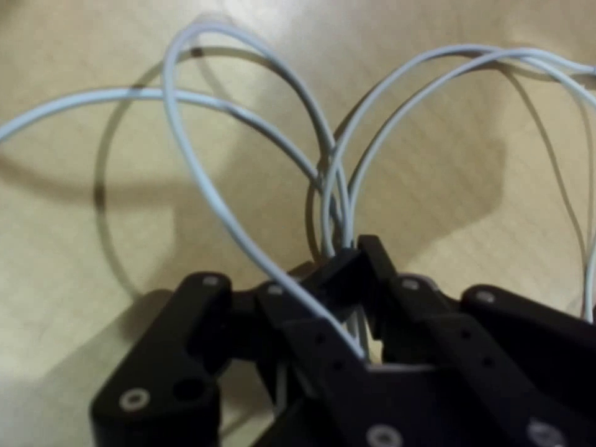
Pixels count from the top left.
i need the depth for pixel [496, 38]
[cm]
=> 19.5 cm
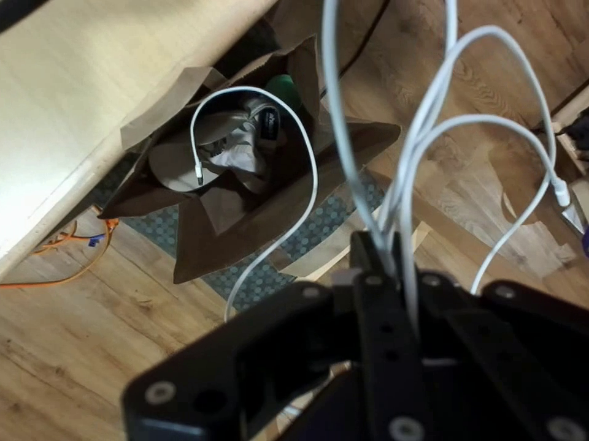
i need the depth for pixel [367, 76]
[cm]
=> 129.0 cm
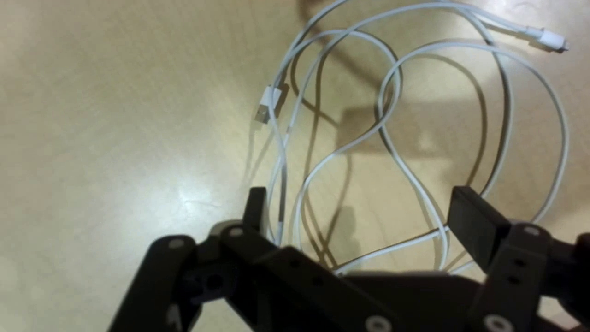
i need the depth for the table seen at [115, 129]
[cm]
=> 24.8 cm
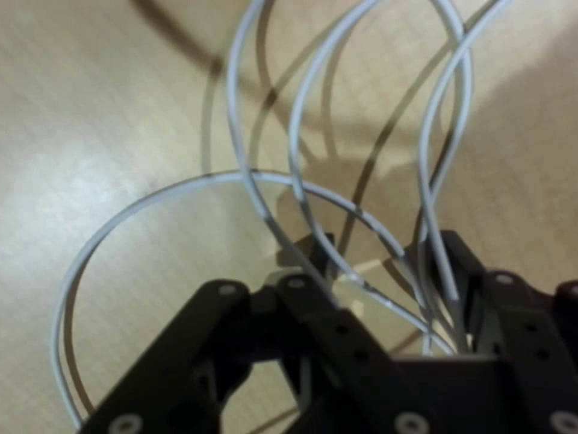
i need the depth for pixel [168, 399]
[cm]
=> 8.4 cm
